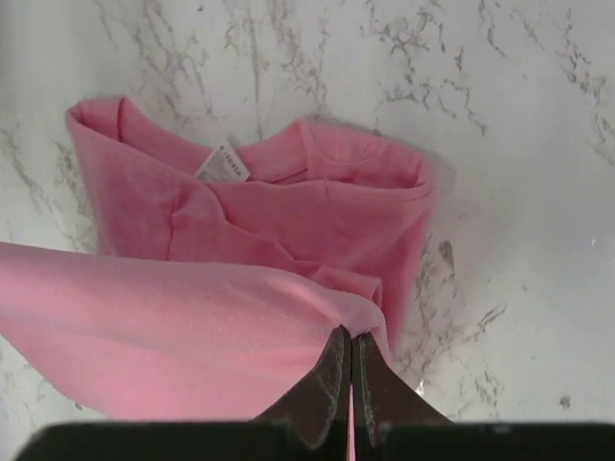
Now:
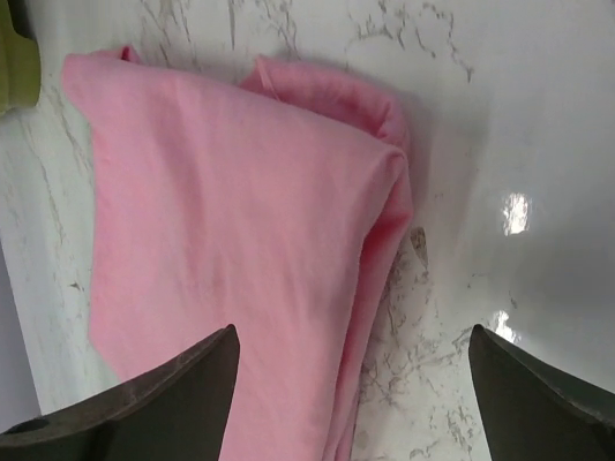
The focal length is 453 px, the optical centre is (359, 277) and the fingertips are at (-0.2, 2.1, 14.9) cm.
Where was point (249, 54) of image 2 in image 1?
[275, 107]
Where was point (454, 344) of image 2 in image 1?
[478, 325]
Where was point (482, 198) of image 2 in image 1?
[497, 217]
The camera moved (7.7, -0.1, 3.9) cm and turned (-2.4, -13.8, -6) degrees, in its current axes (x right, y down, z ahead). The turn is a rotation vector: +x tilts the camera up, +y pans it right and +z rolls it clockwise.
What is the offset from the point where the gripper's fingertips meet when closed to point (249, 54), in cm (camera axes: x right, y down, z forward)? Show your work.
Same point in image 1: (275, 107)
Lens distortion: small
With the camera's turn undone = (275, 107) rotated by (2.4, 13.8, 6) degrees = (404, 85)
Shift in x = 404 - 249 = 155 px
Pixels from centre = 404 - 359 = 45 px
Depth = (focal length * move right - pixels from centre * move ahead) / shift = (453 * 7.7 - 45 * 3.9) / 155 = (3488.1 - 175.5) / 155 = 3312.6 / 155 = 21.4 cm
Right of the camera ≈ -5.2 cm
Down from the camera ≈ -10.7 cm
From the fingertips = (right, down, depth) - fingertips = (-5.2, -10.7, 21.4) - (-0.2, 2.1, 14.9) = (-5.0, -12.8, 6.5) cm
Between the fingers? no
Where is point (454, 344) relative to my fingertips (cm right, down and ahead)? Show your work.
Same point in image 1: (478, 325)
Lens distortion: small
With the camera's turn undone = (478, 325) rotated by (2.4, 13.8, 6) degrees = (599, 329)
Shift in x = 599 - 454 = 145 px
Pixels from centre = 599 - 359 = 240 px
Depth = (focal length * move right - pixels from centre * move ahead) / shift = (453 * 7.7 - 240 * 3.9) / 145 = (3488.1 - 936) / 145 = 2552.1 / 145 = 17.6 cm
Right of the camera = (x - centre x) * depth / focal length = (454 - 359) * 17.6 / 453 = 3.7 cm
Down from the camera = (y - centre y) * depth / focal length = (344 - 277) * 17.6 / 453 = 2.6 cm
From the fingertips = (right, down, depth) - fingertips = (3.7, 2.6, 17.6) - (-0.2, 2.1, 14.9) = (3.9, 0.5, 2.7) cm
Between the fingers? no
